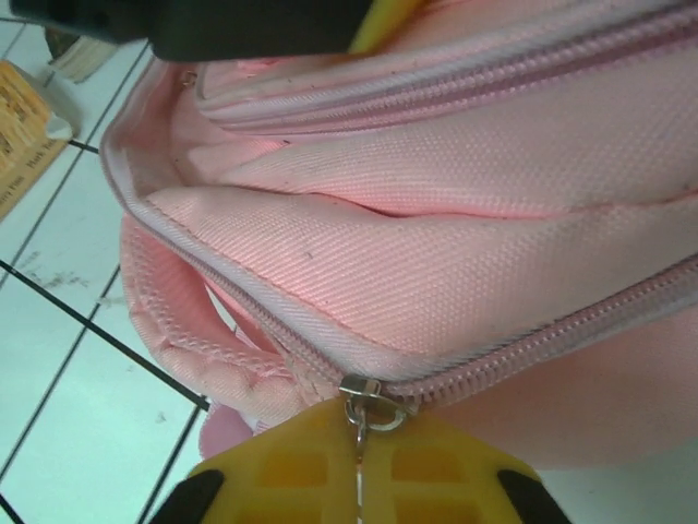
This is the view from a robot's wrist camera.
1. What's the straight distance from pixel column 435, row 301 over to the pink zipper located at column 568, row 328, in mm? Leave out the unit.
25
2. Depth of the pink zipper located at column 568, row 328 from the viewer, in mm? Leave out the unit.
81
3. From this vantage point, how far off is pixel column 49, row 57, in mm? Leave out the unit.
377
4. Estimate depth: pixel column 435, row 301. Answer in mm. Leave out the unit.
83
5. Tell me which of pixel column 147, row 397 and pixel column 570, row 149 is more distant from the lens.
pixel column 147, row 397
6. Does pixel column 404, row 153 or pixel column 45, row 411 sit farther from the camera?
pixel column 45, row 411
